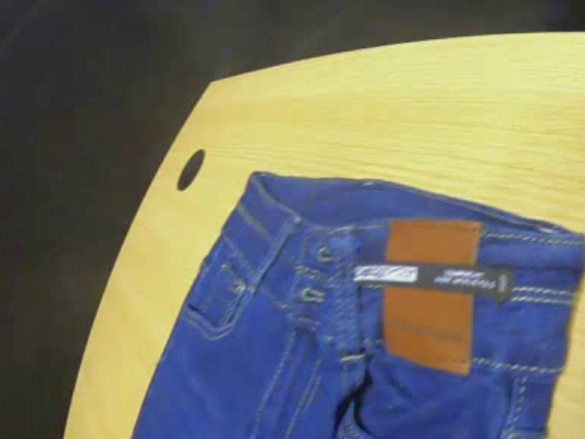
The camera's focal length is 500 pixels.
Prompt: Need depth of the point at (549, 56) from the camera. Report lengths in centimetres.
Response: 23.5 centimetres

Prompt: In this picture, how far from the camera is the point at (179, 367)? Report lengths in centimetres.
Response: 36.0 centimetres

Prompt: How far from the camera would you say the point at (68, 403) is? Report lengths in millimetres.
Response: 661 millimetres

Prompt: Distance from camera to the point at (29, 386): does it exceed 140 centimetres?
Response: No

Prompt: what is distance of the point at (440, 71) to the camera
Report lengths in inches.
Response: 11.8 inches

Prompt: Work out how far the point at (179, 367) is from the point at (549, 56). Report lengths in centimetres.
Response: 35.2 centimetres

